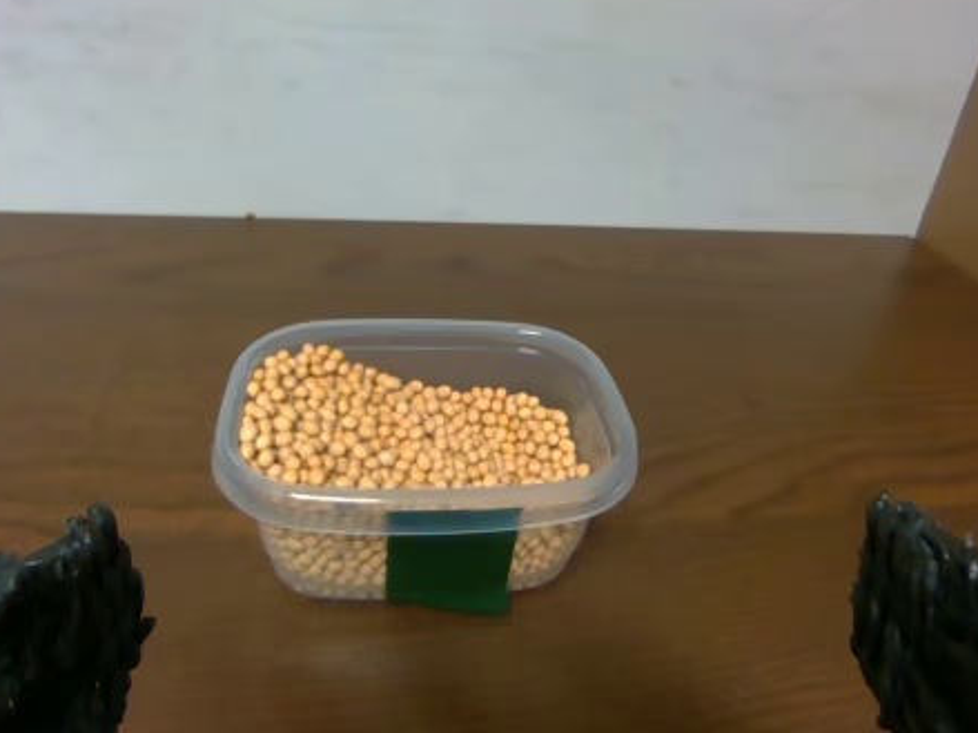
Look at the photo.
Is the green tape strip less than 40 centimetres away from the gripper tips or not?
Yes.
